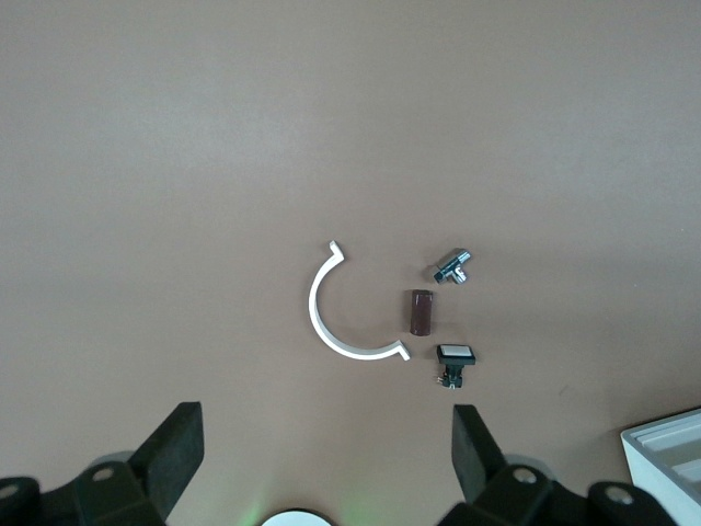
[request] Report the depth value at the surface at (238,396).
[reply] 0.651 meters, roughly.
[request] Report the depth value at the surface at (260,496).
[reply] 0.684 meters, roughly.
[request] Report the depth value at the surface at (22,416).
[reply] 0.665 meters, roughly.
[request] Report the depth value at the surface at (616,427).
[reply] 0.647 meters, roughly.
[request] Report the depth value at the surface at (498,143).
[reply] 0.570 meters, roughly.
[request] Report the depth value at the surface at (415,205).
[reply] 0.588 meters, roughly.
